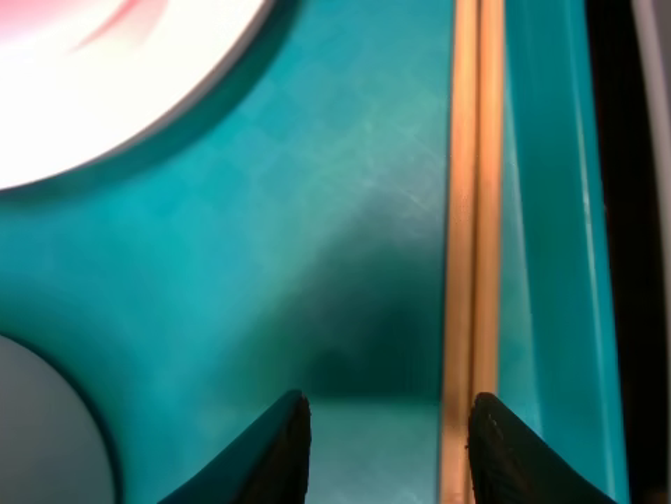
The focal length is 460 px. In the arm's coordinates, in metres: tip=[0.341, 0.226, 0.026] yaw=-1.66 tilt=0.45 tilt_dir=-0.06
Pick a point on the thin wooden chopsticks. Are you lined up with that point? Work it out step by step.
Thin wooden chopsticks: at (473, 210)
Spot straight below the gripper: (388, 378)
Gap right in the picture ≈ 0.023 m
Gap up in the picture ≈ 0.046 m
Picture right, in the arm's axes = (cos(yaw), sin(yaw)) = (cos(-1.66), sin(-1.66)) = (-0.089, -0.996)
Picture up, in the arm's axes = (-sin(yaw), cos(yaw)) = (0.996, -0.089)
Move = gap right × picture right + gap up × picture up = 0.023 × (-0.089, -0.996) + 0.046 × (0.996, -0.089) = (0.044, -0.027) m
New position = tip + move = (0.341, 0.226) + (0.044, -0.027) = (0.385, 0.199) m
Length of the move = √(0.044² + (-0.027)²) = 0.052 m
Lined up (within 0.02 m)? 0.052 ≥ 0.02, so no
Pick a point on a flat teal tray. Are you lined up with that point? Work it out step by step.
Flat teal tray: at (294, 252)
Spot straight below the gripper: (388, 378)
Gap right in the picture ≈ -0.026 m
Gap up in the picture ≈ 0.035 m
Picture right, in the arm's axes = (cos(yaw), sin(yaw)) = (cos(-1.66), sin(-1.66)) = (-0.089, -0.996)
Picture up, in the arm's axes = (-sin(yaw), cos(yaw)) = (0.996, -0.089)
Move = gap right × picture right + gap up × picture up = -0.026 × (-0.089, -0.996) + 0.035 × (0.996, -0.089) = (0.037, 0.023) m
New position = tip + move = (0.341, 0.226) + (0.037, 0.023) = (0.378, 0.249) m
Length of the move = √(0.037² + 0.023²) = 0.044 m
Lined up (within 0.02 m)? 0.044 ≥ 0.02, so no
